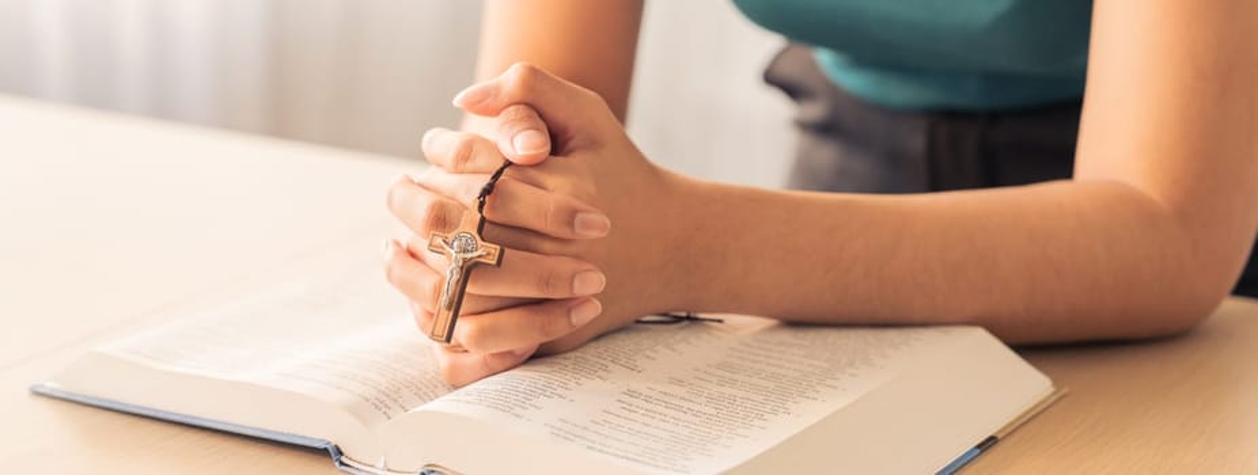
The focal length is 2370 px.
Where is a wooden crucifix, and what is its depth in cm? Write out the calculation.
Location: (458, 270)
Endpoints: (438, 341), (476, 215)
Size in pixels = √((476 − 438)² + (341 − 215)²) = 132 px
True size ≈ 4.8 cm
Distance from the camera = focal length × true size / size in pixels = 2370 × 4.8 / 132 = 86.2 cm
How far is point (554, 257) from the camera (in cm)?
87.8
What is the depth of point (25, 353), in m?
0.909
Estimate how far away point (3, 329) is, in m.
0.936
